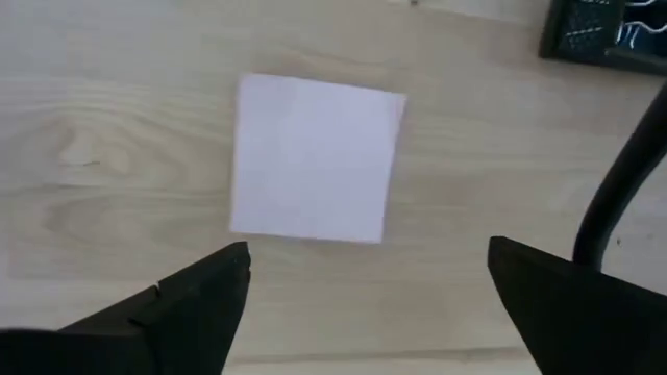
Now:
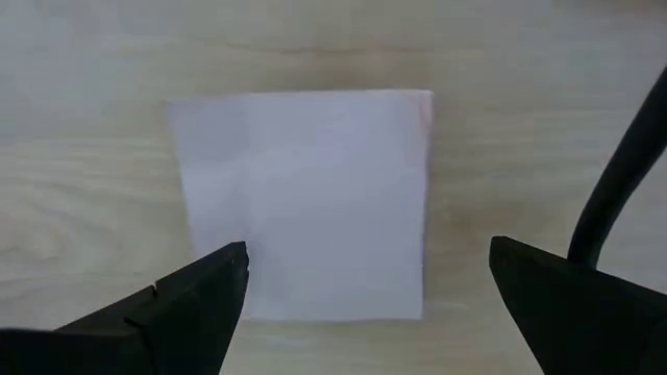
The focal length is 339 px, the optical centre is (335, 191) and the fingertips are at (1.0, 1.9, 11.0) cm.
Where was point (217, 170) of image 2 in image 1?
[263, 126]
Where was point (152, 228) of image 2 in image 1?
[207, 160]
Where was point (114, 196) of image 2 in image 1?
[186, 134]
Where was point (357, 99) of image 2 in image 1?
[361, 94]
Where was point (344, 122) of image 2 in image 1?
[350, 107]
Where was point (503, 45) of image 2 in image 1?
[454, 75]
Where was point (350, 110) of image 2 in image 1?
[355, 100]
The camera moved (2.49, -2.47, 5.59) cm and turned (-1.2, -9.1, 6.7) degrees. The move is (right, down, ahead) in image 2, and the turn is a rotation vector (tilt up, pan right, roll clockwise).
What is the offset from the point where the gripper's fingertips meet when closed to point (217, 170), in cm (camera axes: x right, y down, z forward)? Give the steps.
Same point in image 1: (263, 126)
Lens distortion: small
Corrected for the turn = (263, 126) rotated by (1.2, 9.1, -6.7) degrees = (310, 126)
Shift in x = 310 - 217 = 93 px
Pixels from centre = 310 - 335 = -25 px
Depth = (focal length * move right - pixels from centre * move ahead) / shift = (339 * 2.49 - (-25) * 5.59) / 93 = (844.11 - (-139.75)) / 93 = 983.86 / 93 = 10.6 cm
Right of the camera = (x - centre x) * depth / focal length = (217 - 335) * 10.6 / 339 = -3.7 cm
Down from the camera = (y - centre y) * depth / focal length = (170 - 191) * 10.6 / 339 = -0.7 cm
Offset = (right, down, depth) - fingertips = (-3.7, -0.7, 10.6) - (1.0, 1.9, 11.0) = (-4.7, -2.6, -0.4) cm
If I closed now, would that point be between the fingertips? no
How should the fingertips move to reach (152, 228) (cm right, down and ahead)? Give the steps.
Same point in image 1: (207, 160)
Lens distortion: small
Corrected for the turn = (207, 160) rotated by (1.2, 9.1, -6.7) degrees = (262, 166)
Shift in x = 262 - 152 = 110 px
Pixels from centre = 262 - 335 = -73 px
Depth = (focal length * move right - pixels from centre * move ahead) / shift = (339 * 2.49 - (-73) * 5.59) / 110 = (844.11 - (-408.07)) / 110 = 1252.18 / 110 = 11.4 cm
Right of the camera = (x - centre x) * depth / focal length = (152 - 335) * 11.4 / 339 = -6.2 cm
Down from the camera = (y - centre y) * depth / focal length = (228 - 191) * 11.4 / 339 = 1.2 cm
Offset = (right, down, depth) - fingertips = (-6.2, 1.2, 11.4) - (1.0, 1.9, 11.0) = (-7.2, -0.7, 0.4) cm
If I closed now, would that point be between the fingertips? no
